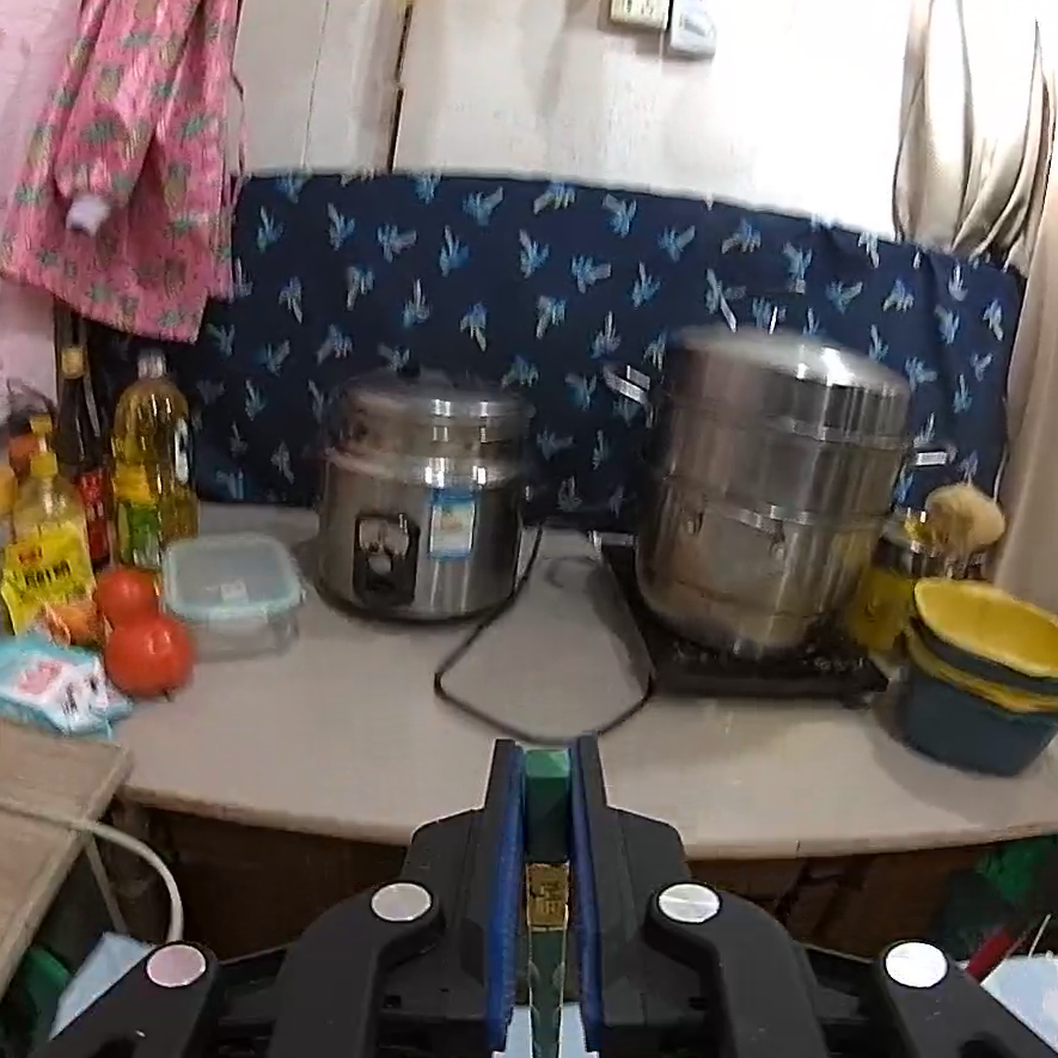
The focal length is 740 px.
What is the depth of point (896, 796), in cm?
63.7
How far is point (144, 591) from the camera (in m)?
0.675
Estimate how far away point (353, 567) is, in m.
0.784
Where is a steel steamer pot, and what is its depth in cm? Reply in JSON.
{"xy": [770, 493], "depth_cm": 68.3}
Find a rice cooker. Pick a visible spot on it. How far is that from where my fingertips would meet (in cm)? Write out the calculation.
Where the fingertips would meet: at (544, 759), depth ≈ 13.1 cm
Rice cooker: at (421, 508), depth ≈ 75.9 cm
Forward = object depth - fingertip depth = 75.9 - 13.1 = 62.8 cm
Right of the fingertips ≈ -12.9 cm
Down from the fingertips ≈ -9.6 cm
Total distance = √(forward² + right² + down²) = √(62.8² + (-12.9)² + (-9.6)²) = 64.8 cm
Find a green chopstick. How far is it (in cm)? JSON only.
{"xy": [546, 940], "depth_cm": 11.5}
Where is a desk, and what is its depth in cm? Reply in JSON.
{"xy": [330, 748], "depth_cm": 61.0}
